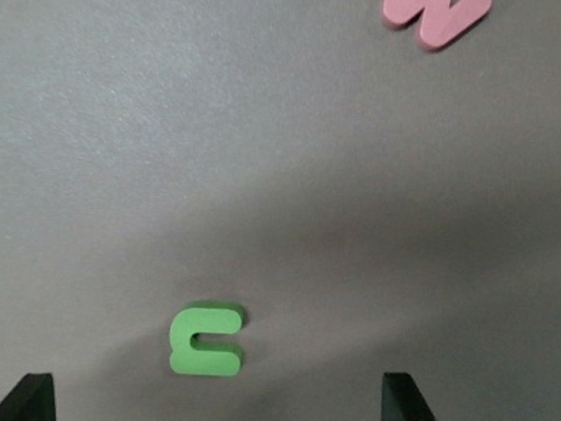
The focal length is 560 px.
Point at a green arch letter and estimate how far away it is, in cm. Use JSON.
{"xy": [195, 355], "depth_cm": 18.5}
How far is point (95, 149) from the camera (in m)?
0.190
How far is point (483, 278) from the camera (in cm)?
18.8
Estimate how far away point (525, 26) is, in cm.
18.4
